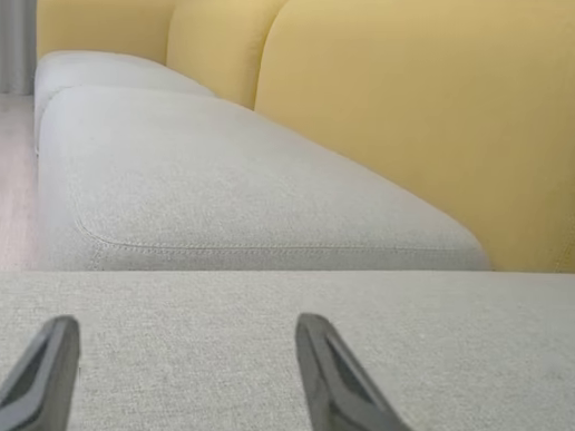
camera distance the surface at (440,301) minus the surface at (233,306) = 7.6 cm.
how much farther the surface at (70,39) is than the surface at (558,72) = 177.5 cm.
dist the surface at (499,140) to the surface at (558,72) = 10.9 cm.
point-to-point distance the surface at (558,235)–the surface at (564,250) = 2.0 cm.
depth at the surface at (558,235) = 75.7 cm.
lens-to-surface at (564,250) distance = 75.4 cm.
the surface at (233,306) / the surface at (70,39) distance = 255.7 cm.
